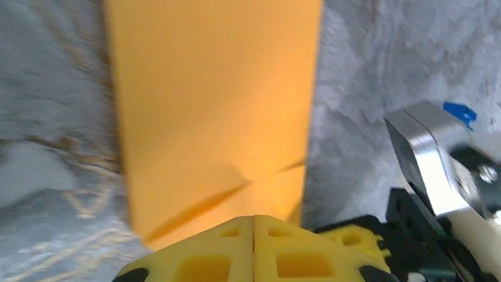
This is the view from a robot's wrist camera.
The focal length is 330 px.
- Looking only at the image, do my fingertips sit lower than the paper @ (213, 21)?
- Yes.
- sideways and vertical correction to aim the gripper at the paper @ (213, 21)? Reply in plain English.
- I'd say 0.015m left and 0.048m up.
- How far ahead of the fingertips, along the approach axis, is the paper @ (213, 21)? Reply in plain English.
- It's 0.058m.
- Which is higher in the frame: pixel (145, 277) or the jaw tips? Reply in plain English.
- The jaw tips are higher in the frame.
